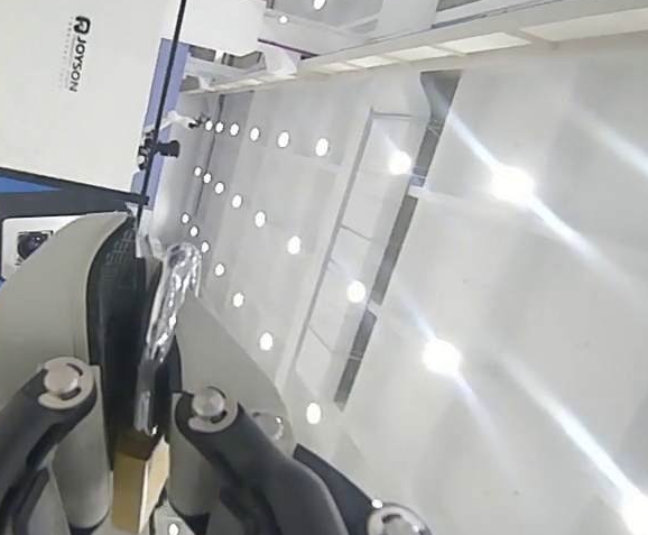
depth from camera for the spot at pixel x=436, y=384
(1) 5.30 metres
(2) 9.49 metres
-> 1
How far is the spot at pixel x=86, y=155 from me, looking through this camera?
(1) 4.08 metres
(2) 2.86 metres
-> 2
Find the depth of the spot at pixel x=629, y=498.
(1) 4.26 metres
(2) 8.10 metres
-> 1
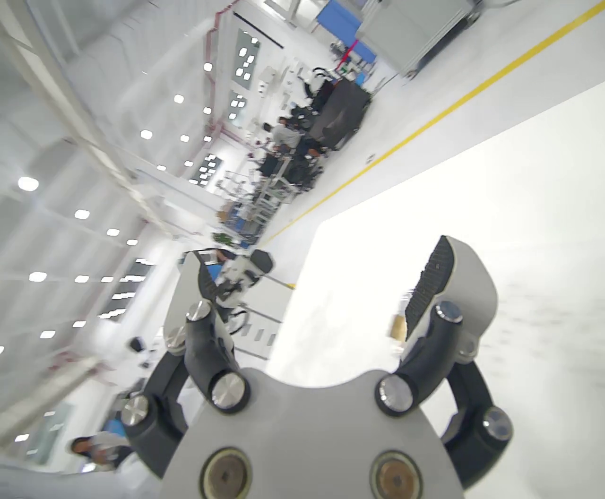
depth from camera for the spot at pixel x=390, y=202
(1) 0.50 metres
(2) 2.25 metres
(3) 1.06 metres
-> 1
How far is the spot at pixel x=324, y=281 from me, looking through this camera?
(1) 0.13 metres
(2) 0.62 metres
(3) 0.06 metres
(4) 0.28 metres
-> 2
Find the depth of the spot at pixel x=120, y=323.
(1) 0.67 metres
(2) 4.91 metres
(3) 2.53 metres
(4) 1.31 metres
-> 2
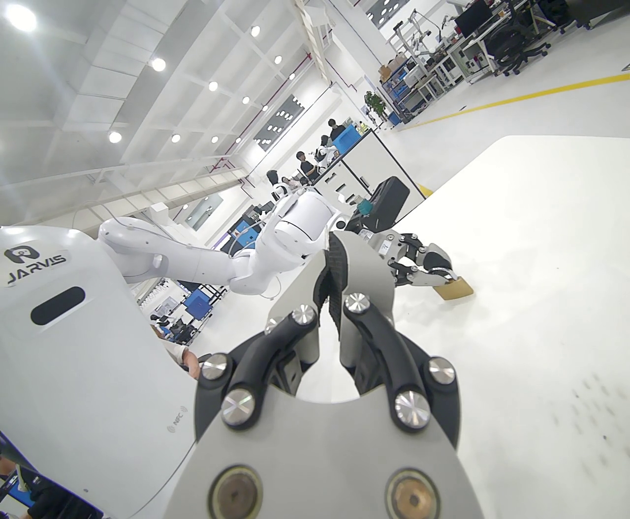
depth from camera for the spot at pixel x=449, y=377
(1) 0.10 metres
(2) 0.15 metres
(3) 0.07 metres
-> 3
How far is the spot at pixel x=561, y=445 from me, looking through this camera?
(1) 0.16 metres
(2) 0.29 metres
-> 1
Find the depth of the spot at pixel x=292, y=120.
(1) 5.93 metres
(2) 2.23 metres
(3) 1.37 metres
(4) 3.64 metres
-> 1
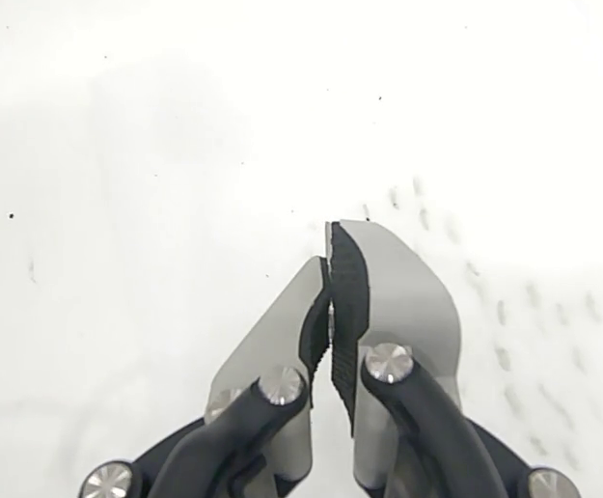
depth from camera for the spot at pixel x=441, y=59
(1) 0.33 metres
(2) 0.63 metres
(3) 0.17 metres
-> 3
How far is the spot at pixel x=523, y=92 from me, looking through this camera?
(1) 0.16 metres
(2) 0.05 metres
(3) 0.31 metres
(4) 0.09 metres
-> 1
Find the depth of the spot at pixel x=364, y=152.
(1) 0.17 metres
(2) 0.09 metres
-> 1
